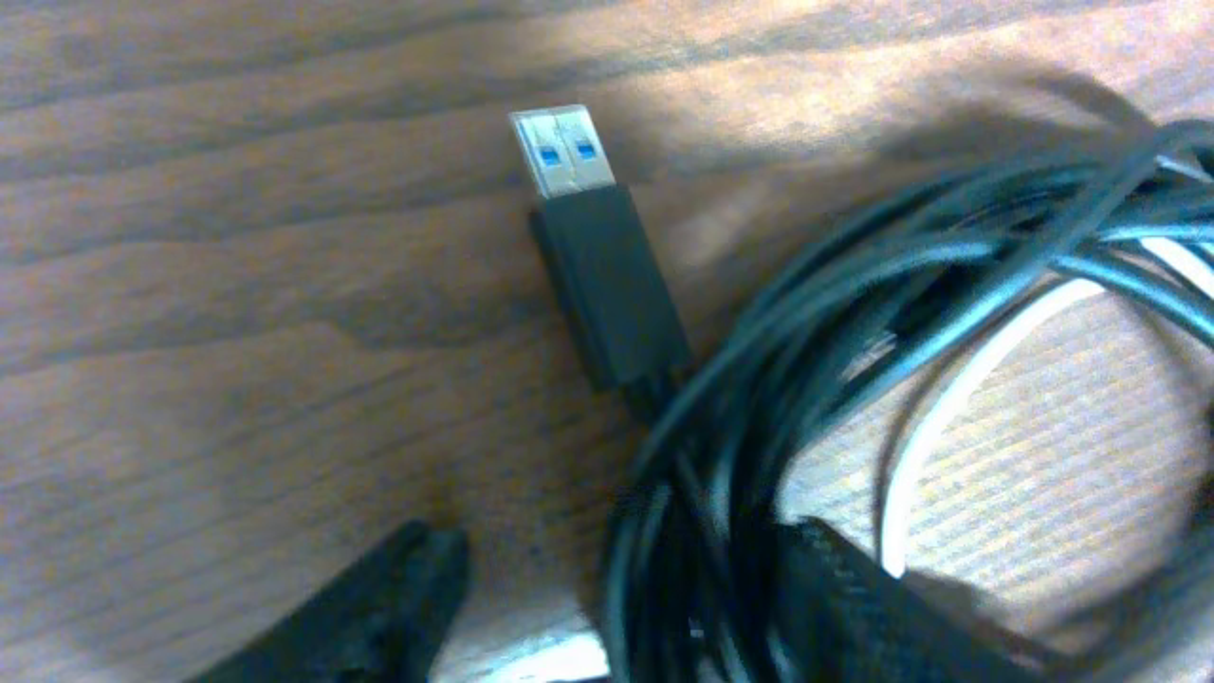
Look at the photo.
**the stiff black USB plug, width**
approx. 1.5 cm

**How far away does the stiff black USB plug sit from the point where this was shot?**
approx. 8.9 cm

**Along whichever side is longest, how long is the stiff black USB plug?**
approx. 4.9 cm

